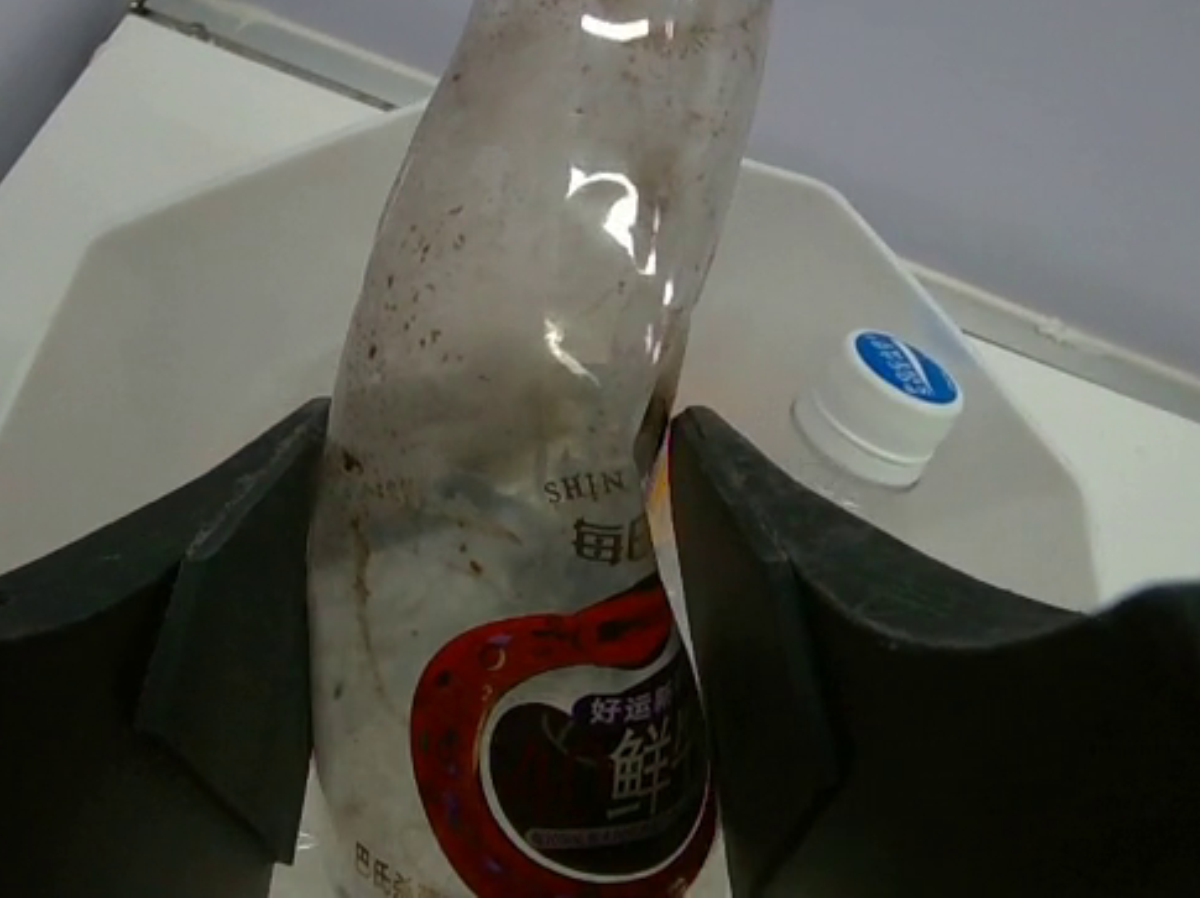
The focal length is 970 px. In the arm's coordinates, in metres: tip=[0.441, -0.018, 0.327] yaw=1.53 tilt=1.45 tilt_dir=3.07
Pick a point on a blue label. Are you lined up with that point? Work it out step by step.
Blue label: pixel (889, 359)
Where the gripper would land, going straight down: (516, 423)
Error right in the picture ≈ 0.097 m
Error up in the picture ≈ 0.045 m
Picture right, in the arm's axes = (cos(yaw), sin(yaw)) = (cos(1.53), sin(1.53)) = (0.041, 0.999)
Picture up, in the arm's axes = (-sin(yaw), cos(yaw)) = (-0.999, 0.041)
Move = error right · picture right + error up · picture up = 0.097 · (0.041, 0.999) + 0.045 · (-0.999, 0.041) = (-0.041, 0.099) m
Goal = tip + move = (0.441, -0.018) + (-0.041, 0.099) = (0.400, 0.081) m
Length of the move = √((-0.041)² + 0.099²) = 0.107 m
Lined up (within 0.02 m)? 0.107 ≥ 0.02, so no
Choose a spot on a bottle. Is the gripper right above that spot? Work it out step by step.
Bottle: pixel (879, 409)
Where the gripper would land, going straight down: (516, 423)
Error right in the picture ≈ 0.097 m
Error up in the picture ≈ 0.036 m
Picture right, in the arm's axes = (cos(yaw), sin(yaw)) = (cos(1.53), sin(1.53)) = (0.041, 0.999)
Picture up, in the arm's axes = (-sin(yaw), cos(yaw)) = (-0.999, 0.041)
Move = error right · picture right + error up · picture up = 0.097 · (0.041, 0.999) + 0.036 · (-0.999, 0.041) = (-0.032, 0.098) m
Goal = tip + move = (0.441, -0.018) + (-0.032, 0.098) = (0.409, 0.080) m
Length of the move = √((-0.032)² + 0.098²) = 0.103 m
Lined up (within 0.02 m)? 0.103 ≥ 0.02, so no
